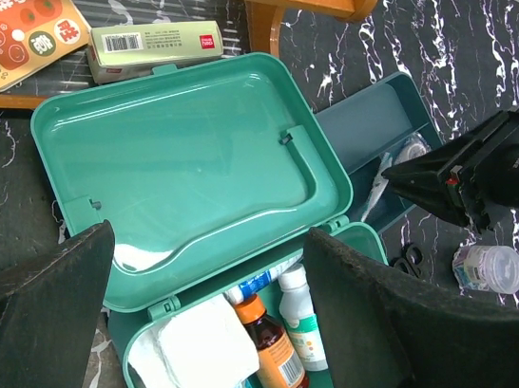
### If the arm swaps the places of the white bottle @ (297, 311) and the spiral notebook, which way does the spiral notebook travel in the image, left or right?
right

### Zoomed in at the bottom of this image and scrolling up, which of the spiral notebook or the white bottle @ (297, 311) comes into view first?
the white bottle

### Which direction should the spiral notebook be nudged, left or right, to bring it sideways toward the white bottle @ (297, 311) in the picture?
right

